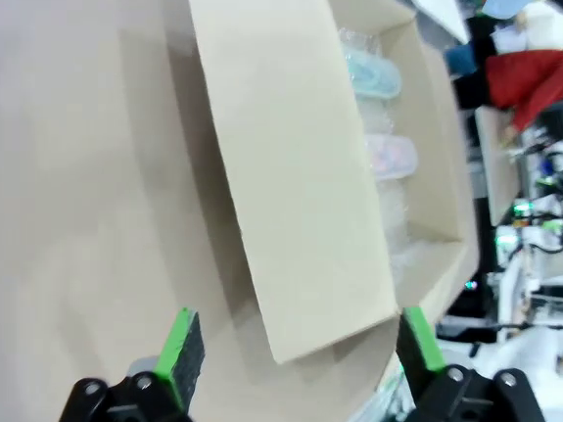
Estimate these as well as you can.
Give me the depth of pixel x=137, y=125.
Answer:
Around 26.1 centimetres
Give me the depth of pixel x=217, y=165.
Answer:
Around 31.2 centimetres
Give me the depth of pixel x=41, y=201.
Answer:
Around 20.4 centimetres
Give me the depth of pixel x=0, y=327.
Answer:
Around 17.1 centimetres
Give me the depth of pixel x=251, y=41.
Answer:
Around 26.1 centimetres
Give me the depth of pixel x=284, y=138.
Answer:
Around 27.0 centimetres
